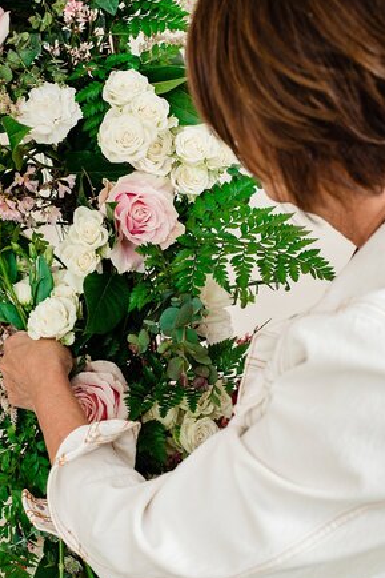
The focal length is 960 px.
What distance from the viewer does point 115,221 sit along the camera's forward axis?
109cm

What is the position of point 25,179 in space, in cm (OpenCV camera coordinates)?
(-19, -13, 111)

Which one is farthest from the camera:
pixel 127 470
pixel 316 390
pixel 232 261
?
pixel 232 261

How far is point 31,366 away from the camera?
3.43 ft

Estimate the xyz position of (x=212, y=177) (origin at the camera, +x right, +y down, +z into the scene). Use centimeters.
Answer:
(2, -13, 113)

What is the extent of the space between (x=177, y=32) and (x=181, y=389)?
440 millimetres

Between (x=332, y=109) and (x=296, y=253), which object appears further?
(x=296, y=253)

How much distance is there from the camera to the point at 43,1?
1088mm

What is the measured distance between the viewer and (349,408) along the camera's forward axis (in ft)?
2.24

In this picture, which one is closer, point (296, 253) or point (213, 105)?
point (213, 105)

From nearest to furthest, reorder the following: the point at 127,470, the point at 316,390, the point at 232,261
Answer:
the point at 316,390 → the point at 127,470 → the point at 232,261

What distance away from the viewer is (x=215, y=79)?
0.79 meters

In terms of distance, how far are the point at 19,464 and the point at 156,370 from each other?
0.20m

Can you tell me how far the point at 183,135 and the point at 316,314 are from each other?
0.42 metres

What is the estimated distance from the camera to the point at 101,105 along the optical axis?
1107mm

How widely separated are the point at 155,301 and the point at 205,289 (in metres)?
0.08

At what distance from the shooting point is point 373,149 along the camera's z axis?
77 centimetres

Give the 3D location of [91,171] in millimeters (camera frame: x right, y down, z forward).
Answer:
(-119, -139, 1134)

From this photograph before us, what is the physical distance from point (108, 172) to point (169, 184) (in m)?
0.08

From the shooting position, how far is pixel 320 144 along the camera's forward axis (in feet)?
2.52

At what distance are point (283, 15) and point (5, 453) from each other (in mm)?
659

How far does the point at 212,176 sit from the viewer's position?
3.70ft

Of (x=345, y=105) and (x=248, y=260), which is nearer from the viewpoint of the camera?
(x=345, y=105)
